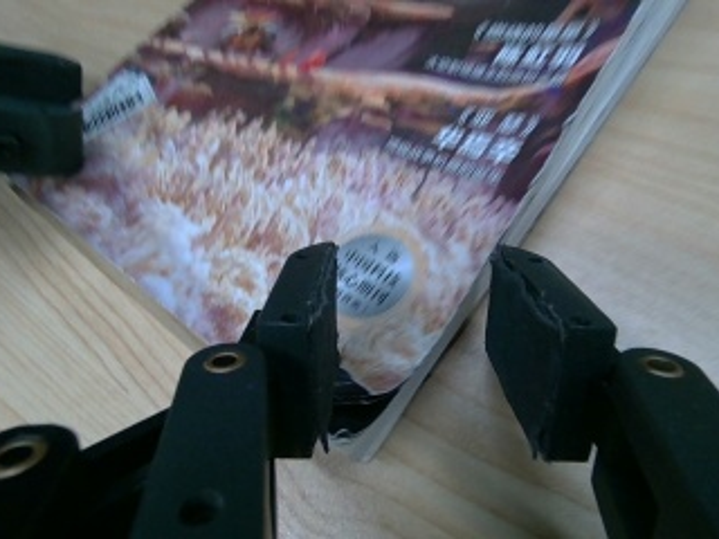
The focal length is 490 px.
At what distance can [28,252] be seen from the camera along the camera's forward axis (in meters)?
0.172

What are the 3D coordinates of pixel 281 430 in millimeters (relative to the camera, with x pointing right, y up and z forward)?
(-12, -25, 77)

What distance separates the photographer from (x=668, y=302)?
4.24 inches

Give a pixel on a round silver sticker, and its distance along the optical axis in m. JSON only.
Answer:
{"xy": [371, 270], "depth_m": 0.111}

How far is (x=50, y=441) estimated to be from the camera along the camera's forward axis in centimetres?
5.9

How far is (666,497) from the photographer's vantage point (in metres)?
0.052

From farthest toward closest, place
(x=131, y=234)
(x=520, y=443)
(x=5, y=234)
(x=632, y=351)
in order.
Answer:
1. (x=5, y=234)
2. (x=131, y=234)
3. (x=520, y=443)
4. (x=632, y=351)

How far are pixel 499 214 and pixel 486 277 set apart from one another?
0.047 feet

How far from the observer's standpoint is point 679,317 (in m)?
0.105

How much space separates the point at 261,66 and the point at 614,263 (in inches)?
5.39

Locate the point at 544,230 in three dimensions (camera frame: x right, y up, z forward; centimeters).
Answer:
(4.8, 1.0, 12.4)

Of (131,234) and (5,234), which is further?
(5,234)

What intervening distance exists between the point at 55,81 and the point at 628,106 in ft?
0.692

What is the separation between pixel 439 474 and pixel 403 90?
10.7 centimetres

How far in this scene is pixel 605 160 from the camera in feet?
0.425

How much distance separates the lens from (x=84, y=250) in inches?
6.43

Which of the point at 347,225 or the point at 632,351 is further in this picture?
the point at 347,225

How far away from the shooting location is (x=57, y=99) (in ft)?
0.666
